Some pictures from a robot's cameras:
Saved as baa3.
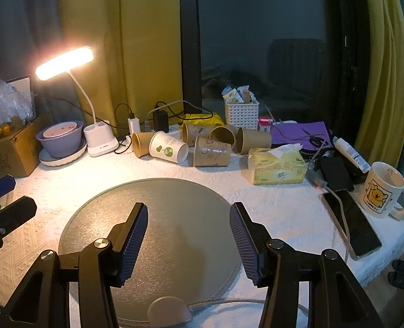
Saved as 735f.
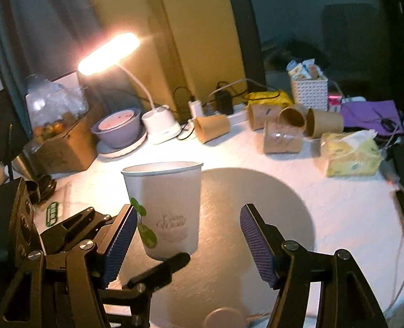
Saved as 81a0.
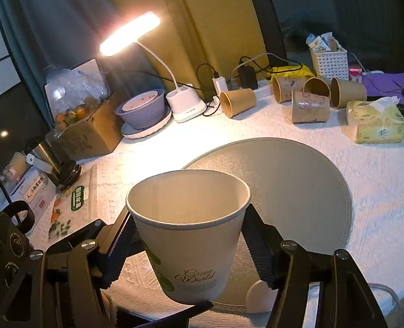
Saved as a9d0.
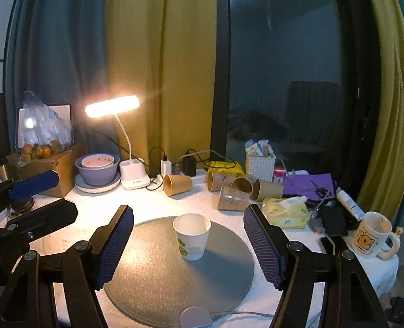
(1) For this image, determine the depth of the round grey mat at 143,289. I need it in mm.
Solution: ~290 millimeters
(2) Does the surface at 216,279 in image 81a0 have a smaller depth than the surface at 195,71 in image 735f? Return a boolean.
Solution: true
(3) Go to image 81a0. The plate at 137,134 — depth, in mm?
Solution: ~539 millimeters
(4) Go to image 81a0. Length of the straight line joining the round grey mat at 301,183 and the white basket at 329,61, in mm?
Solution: ~361 millimeters
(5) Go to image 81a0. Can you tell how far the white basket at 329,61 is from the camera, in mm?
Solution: ~374 millimeters
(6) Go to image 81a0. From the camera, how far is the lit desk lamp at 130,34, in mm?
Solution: ~395 millimeters
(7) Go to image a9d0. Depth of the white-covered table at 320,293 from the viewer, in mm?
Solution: ~278 millimeters
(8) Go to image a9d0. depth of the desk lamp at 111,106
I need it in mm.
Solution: ~507 millimeters
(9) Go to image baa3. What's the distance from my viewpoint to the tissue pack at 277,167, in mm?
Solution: ~382 millimeters
